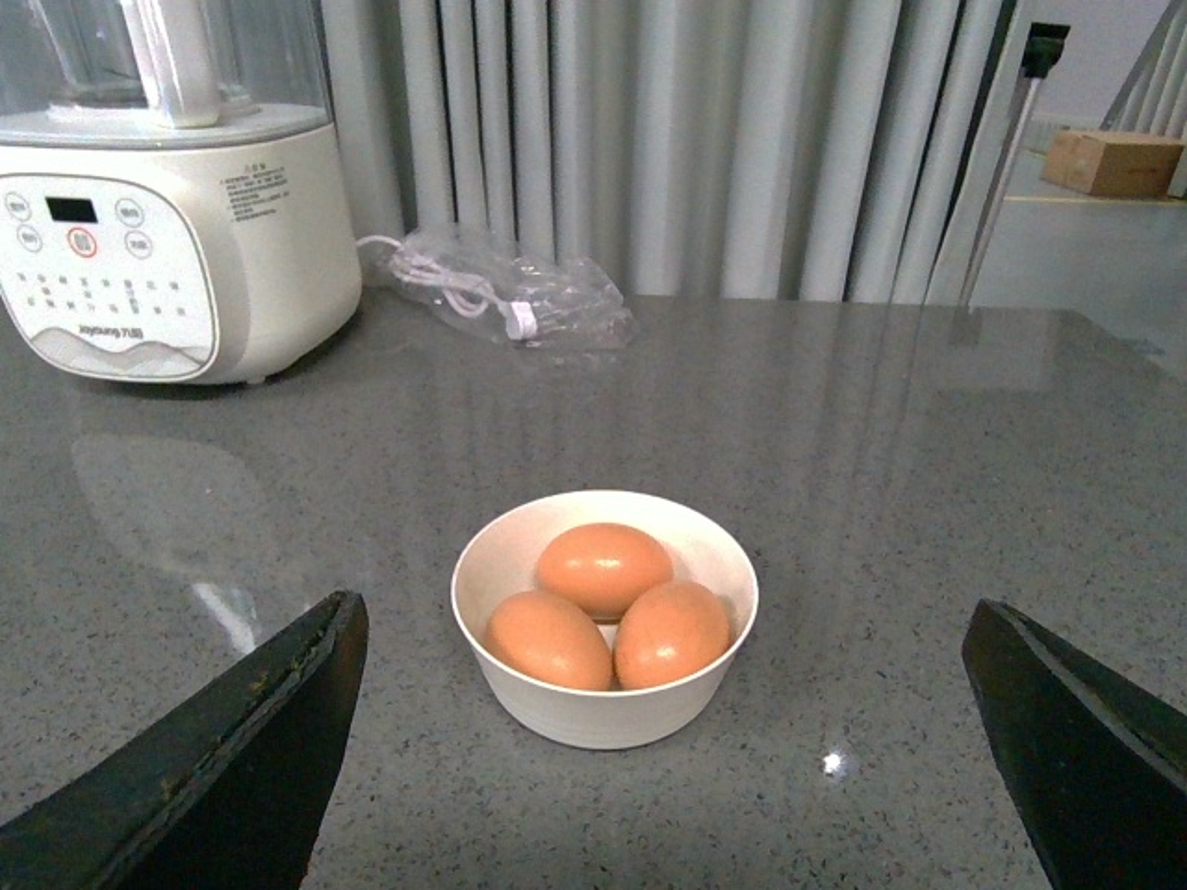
[request] Any idea how wide the round white bowl is in inches?
[reply] Approximately 4.5 inches.
